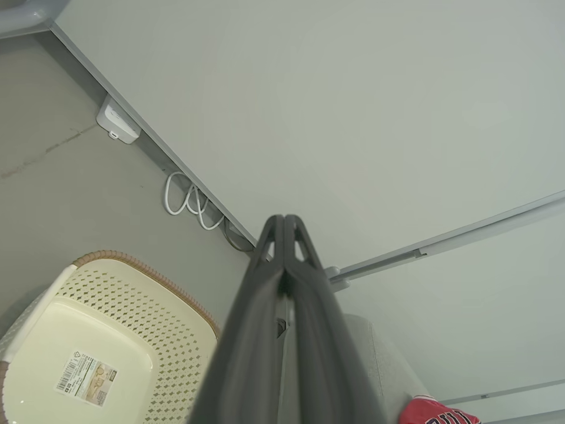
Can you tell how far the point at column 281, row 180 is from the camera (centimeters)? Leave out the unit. 73.7
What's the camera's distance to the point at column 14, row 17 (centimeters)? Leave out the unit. 47.9
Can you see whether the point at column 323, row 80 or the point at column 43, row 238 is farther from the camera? point at column 323, row 80
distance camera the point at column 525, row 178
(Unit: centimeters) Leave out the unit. 67.4
